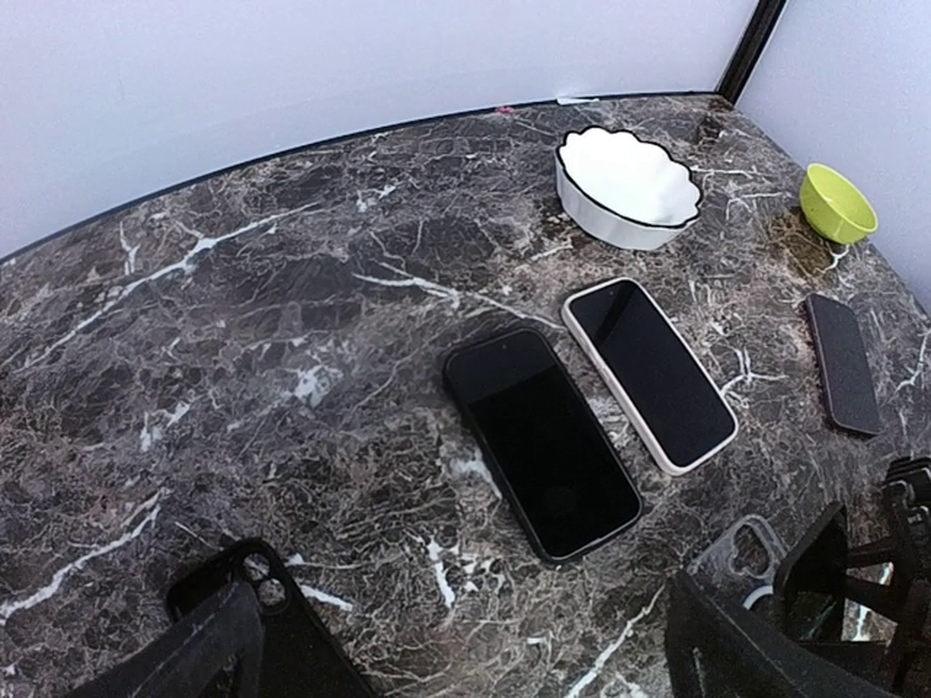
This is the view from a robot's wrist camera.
Prompt: Is the black phone at <851, 406> on the gripper's right or left side?
Response: right

Prompt: How far forward of the tool tip is the dark grey slab, along the tool axis in mm?
Response: approximately 226 mm

Prompt: pointing at the white bowl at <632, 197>: required horizontal and vertical move
Report lengths in mm.
Response: right 164 mm / up 43 mm

Prompt: Would the gripper still be short of the white bowl after advancing 600 mm in the direction it points?
Response: no

Prompt: If you want to line up with the dark grey slab, is it a left or a right move?
Response: left

